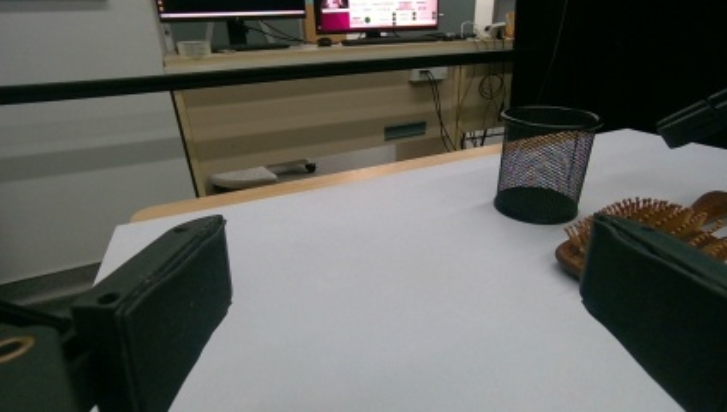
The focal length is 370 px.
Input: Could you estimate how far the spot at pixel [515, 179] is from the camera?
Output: The camera is 36.4 cm from the spot at pixel [515, 179].
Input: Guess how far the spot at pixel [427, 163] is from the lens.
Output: Roughly 59.3 cm.
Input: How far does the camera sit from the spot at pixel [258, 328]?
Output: It's about 24.8 cm away.
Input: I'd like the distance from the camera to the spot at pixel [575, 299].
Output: It's about 26.3 cm away.
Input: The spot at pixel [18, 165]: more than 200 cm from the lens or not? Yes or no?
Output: no
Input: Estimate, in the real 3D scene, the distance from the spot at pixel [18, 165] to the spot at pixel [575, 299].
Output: Close to 152.4 cm.
